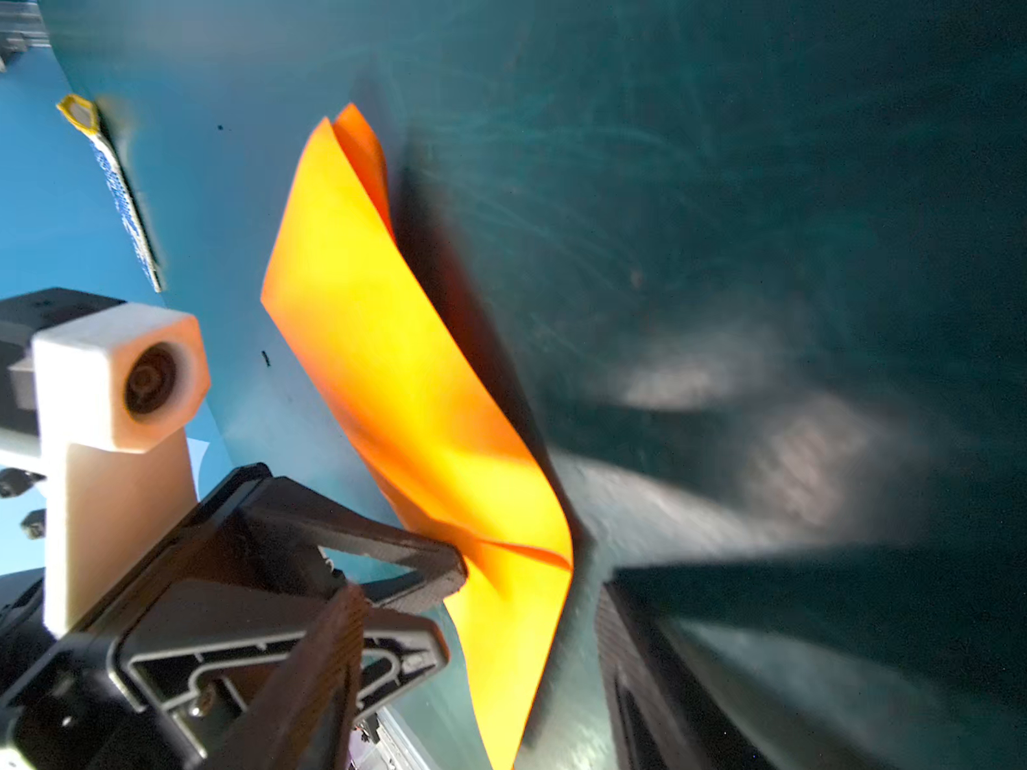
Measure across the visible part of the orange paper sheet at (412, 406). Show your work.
Actual size ≈ 14.1 cm
Opposite edges: (296, 171), (542, 668)
Size in the image = sqrt((542 - 296)^2 + (668 - 171)^2) = 555 px
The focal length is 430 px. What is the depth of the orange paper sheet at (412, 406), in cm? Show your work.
Distance = focal length * actual size / size in the image = 430 * 14.1 / 555 = 10.9 cm
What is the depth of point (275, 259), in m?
0.14
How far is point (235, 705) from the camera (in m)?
0.12
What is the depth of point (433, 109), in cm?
8.3
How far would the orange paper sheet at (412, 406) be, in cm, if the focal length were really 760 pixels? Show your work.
Distance = focal length * actual size / size in the image = 760 * 14.1 / 555 = 19.3 cm
